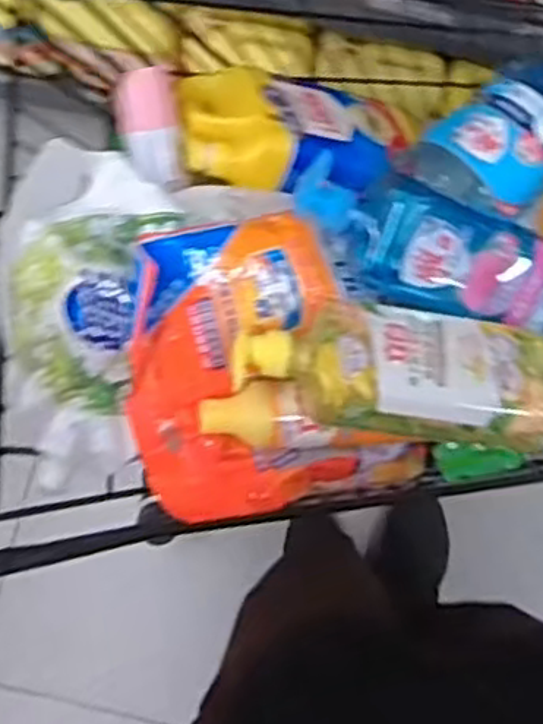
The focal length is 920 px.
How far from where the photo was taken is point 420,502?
1.456 meters

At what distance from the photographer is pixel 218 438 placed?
0.759 meters

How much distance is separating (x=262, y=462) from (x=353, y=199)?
23.2cm

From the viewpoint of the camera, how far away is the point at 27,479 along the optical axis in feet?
2.362

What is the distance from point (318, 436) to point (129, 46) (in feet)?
1.432

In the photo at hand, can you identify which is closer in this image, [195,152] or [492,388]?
[492,388]

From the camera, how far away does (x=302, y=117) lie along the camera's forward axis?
0.857m

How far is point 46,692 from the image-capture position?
5.355 feet

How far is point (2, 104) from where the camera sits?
721 millimetres

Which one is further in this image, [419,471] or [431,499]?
[431,499]

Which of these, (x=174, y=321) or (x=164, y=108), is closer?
(x=174, y=321)

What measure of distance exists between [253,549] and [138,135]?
98.3 cm

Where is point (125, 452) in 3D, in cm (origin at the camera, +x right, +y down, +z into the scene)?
(-11.8, 7.2, 77.2)

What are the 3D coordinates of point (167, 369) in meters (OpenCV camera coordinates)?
(-0.081, 0.004, 0.740)

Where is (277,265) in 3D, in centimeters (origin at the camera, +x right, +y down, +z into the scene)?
(0.5, -7.9, 73.7)

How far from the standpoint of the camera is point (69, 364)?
730 mm

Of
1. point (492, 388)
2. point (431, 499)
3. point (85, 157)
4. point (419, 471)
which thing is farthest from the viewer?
point (431, 499)

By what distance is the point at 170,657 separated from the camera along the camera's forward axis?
1.666 m

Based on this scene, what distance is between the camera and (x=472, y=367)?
2.280 feet

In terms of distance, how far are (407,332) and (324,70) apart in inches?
31.92

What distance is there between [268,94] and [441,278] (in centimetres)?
28.1

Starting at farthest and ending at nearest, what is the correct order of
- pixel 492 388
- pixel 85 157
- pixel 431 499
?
pixel 431 499, pixel 85 157, pixel 492 388

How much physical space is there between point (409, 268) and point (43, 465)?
31.7 centimetres
